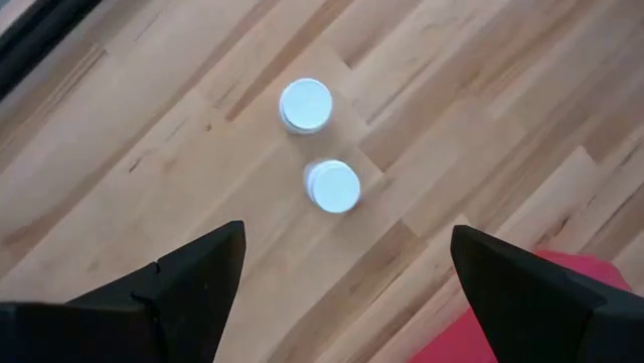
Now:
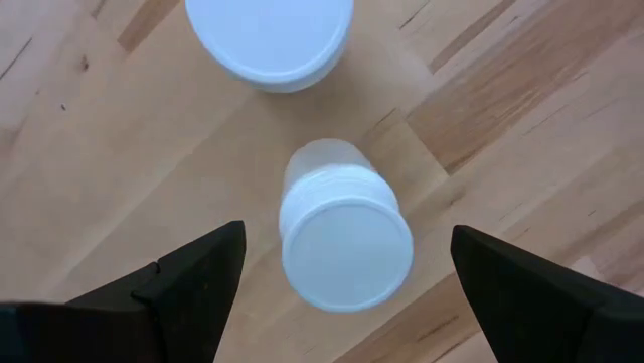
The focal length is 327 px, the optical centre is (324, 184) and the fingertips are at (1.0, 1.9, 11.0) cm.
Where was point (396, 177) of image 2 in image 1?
[357, 174]
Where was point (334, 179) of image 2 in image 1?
[330, 163]
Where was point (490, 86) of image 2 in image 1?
[397, 128]
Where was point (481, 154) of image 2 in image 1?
[398, 161]
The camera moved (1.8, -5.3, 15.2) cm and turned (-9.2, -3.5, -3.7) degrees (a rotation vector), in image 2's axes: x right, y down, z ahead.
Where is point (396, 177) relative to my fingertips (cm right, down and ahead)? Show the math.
In image 1: (357, 174)
Lens distortion: small
Corrected for the turn = (357, 174) rotated by (9.2, 3.5, 3.7) degrees = (380, 123)
Disparity in y = 123 − 177 = -54 px
Pixels from centre = 123 − 184 = -61 px
Depth = (focal length × move down − pixels from centre × move ahead) ÷ disparity = (327 × (-5.3) − (-61) × 15.2) ÷ (-54) = (-1733.1 − (-927.2)) ÷ (-54) = -805.9 ÷ (-54) = 14.9 cm
Right of the camera = (x − centre x) × depth ÷ focal length = (396 − 324) × 14.9 ÷ 327 = 3.3 cm
Down from the camera = (y − centre y) × depth ÷ focal length = (177 − 184) × 14.9 ÷ 327 = -0.3 cm
Offset = (right, down, depth) − fingertips = (3.3, -0.3, 14.9) − (1.0, 1.9, 11.0) = (2.3, -2.2, 3.9) cm
Is that point where the fingertips would close? no
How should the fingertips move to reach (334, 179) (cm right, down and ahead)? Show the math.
In image 1: (330, 163)
Lens distortion: small
Corrected for the turn = (330, 163) rotated by (9.2, 3.5, 3.7) degrees = (354, 110)
Disparity in y = 110 − 179 = -69 px
Pixels from centre = 110 − 184 = -74 px
Depth = (focal length × move down − pixels from centre × move ahead) ÷ disparity = (327 × (-5.3) − (-74) × 15.2) ÷ (-69) = (-1733.1 − (-1124.8)) ÷ (-69) = -608.3 ÷ (-69) = 8.8 cm
Right of the camera = (x − centre x) × depth ÷ focal length = (334 − 324) × 8.8 ÷ 327 = 0.3 cm
Down from the camera = (y − centre y) × depth ÷ focal length = (179 − 184) × 8.8 ÷ 327 = -0.1 cm
Offset = (right, down, depth) − fingertips = (0.3, -0.1, 8.8) − (1.0, 1.9, 11.0) = (-0.7, -2.0, -2.2) cm
Is that point where the fingertips would close? no
